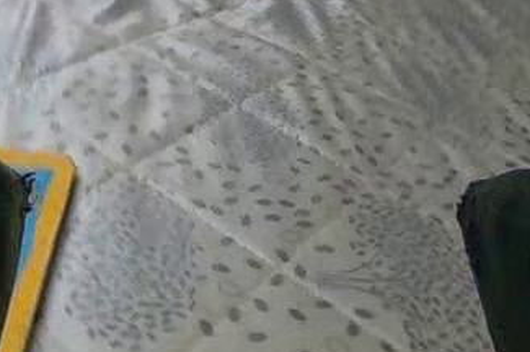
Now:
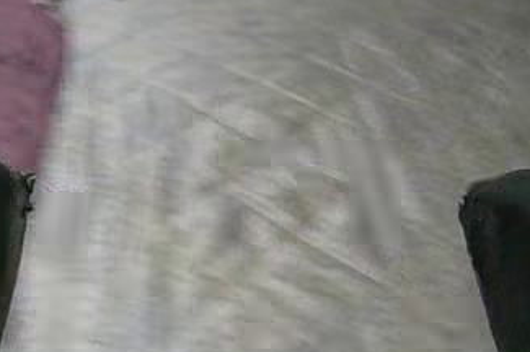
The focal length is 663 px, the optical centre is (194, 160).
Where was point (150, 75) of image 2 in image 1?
out of view
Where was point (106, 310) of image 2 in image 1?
out of view
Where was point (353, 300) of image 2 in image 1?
[268, 66]
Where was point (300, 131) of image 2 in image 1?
out of view
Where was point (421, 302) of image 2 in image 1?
[346, 75]
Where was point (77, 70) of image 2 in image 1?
out of view
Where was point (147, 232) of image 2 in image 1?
out of view
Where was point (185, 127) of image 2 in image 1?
out of view
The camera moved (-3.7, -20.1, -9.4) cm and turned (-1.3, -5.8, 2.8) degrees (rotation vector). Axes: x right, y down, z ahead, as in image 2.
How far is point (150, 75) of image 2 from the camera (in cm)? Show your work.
Same point in image 1: out of view, so can't triangulate
Depth by eye ≈ 81.4 cm
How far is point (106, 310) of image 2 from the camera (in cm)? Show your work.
Same point in image 1: out of view, so can't triangulate
Depth by eye ≈ 53.9 cm
